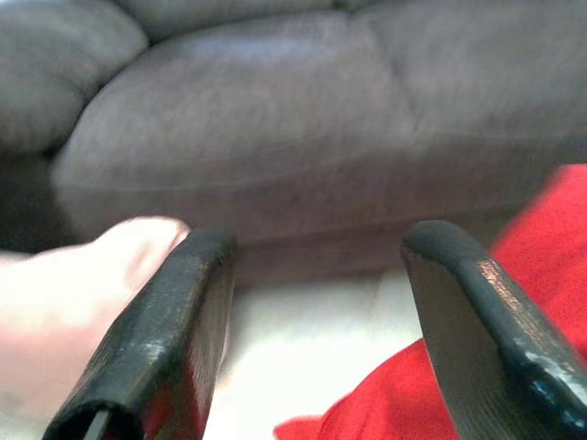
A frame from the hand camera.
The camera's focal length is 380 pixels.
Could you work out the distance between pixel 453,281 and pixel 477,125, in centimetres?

approx. 51 centimetres

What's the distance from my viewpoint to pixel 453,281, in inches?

approx. 3 inches

